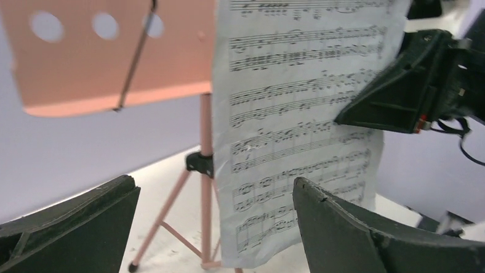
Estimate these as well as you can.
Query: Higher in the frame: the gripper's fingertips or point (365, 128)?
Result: Point (365, 128)
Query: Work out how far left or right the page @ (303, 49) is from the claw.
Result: Right 69 millimeters
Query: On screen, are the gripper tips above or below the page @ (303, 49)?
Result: Below
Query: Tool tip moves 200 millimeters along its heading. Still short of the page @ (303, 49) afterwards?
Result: No
